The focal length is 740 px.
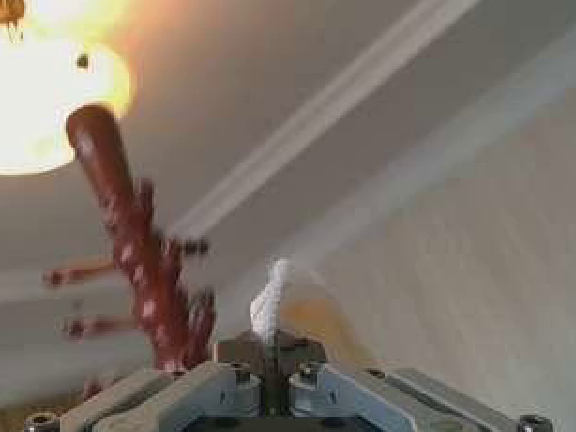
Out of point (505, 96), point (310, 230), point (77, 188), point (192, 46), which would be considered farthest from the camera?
point (310, 230)

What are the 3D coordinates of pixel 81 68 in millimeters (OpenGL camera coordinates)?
(-528, 377, -1831)

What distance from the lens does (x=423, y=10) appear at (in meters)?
3.051

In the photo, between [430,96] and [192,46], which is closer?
[192,46]

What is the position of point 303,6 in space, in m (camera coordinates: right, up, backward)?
(0.054, 0.781, -2.724)

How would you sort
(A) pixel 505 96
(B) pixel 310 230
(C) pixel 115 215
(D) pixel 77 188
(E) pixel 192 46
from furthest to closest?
(B) pixel 310 230
(A) pixel 505 96
(D) pixel 77 188
(E) pixel 192 46
(C) pixel 115 215

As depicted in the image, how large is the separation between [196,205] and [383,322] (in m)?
1.395

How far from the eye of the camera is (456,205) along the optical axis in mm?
4184

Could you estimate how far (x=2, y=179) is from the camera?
2936 mm

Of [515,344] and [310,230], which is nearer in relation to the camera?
[515,344]

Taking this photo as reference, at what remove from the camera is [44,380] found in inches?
196.96

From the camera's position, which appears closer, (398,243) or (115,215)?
(115,215)

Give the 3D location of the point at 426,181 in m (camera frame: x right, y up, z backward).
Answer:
(0.787, 0.202, -4.291)

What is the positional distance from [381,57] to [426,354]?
1917mm

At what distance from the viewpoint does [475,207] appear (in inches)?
161.96

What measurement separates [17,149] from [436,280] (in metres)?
2.866

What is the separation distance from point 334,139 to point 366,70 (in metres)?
0.465

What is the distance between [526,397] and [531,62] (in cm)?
171.9

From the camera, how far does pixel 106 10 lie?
2267mm

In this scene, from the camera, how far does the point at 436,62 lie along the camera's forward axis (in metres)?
3.317

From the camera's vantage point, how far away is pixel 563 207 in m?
3.785

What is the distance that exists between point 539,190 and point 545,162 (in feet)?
0.479

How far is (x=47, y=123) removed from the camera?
1.930m
